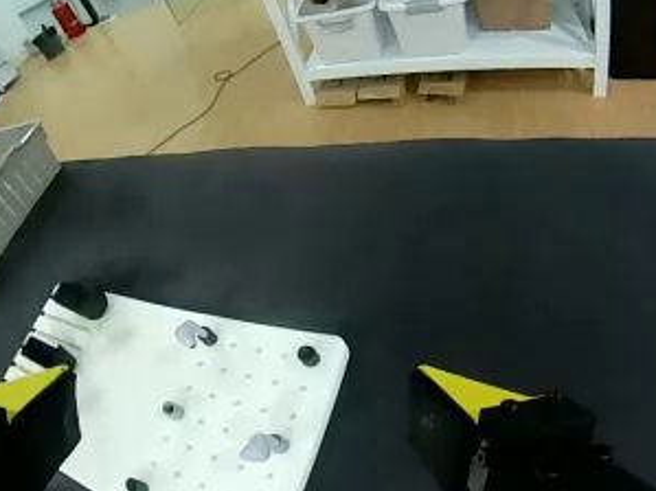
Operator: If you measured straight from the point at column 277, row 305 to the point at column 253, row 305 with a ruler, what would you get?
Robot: I'd say 2.0 cm.
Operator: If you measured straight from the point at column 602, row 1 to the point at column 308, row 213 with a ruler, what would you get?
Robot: I'd say 139.5 cm.
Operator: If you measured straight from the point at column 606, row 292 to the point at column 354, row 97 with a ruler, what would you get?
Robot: I'd say 159.7 cm.
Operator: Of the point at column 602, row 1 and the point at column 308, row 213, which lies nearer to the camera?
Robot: Pretty sure it's the point at column 308, row 213.
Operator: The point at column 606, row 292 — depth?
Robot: Looks like 26.8 cm.
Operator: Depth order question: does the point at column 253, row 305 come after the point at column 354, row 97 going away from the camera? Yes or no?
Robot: No.
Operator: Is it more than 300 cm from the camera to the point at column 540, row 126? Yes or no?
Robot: No.
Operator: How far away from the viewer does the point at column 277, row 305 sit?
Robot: I'd say 33.8 cm.
